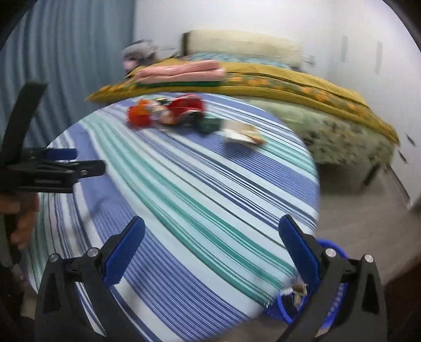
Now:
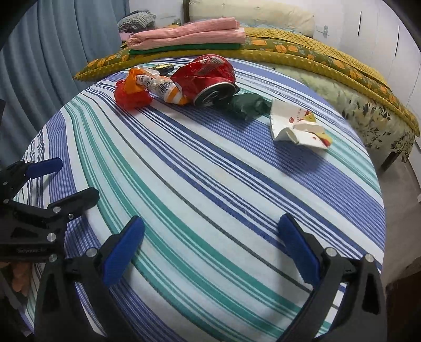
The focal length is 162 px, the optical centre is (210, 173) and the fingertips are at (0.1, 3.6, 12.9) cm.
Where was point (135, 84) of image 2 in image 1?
[141, 110]
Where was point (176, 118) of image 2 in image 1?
[167, 132]
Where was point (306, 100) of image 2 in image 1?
[260, 121]
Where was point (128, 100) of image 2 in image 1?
[136, 120]
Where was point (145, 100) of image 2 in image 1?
[147, 121]
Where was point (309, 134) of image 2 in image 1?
[244, 136]
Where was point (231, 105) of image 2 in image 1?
[201, 124]
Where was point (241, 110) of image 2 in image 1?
[204, 126]
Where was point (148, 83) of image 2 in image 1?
[150, 110]
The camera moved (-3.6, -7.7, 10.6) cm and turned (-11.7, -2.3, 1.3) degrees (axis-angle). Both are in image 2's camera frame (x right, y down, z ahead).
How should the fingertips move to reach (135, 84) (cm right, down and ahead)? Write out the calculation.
In image 1: (141, 110)
Lens distortion: too large to triangulate
Depth ≈ 16.9 cm
Right of the camera ≈ -9.7 cm
Down from the camera ≈ -11.6 cm
Offset = (right, down, depth) − fingertips = (-9.7, -11.6, 16.9) − (0.1, 3.6, 12.9) = (-9.8, -15.2, 4.0) cm
Between the fingers? no
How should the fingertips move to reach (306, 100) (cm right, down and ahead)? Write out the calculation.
In image 1: (260, 121)
Lens distortion: too large to triangulate
Depth ≈ 22.1 cm
Right of the camera ≈ 16.4 cm
Down from the camera ≈ -12.5 cm
Offset = (right, down, depth) − fingertips = (16.4, -12.5, 22.1) − (0.1, 3.6, 12.9) = (16.3, -16.1, 9.2) cm
Between the fingers? no
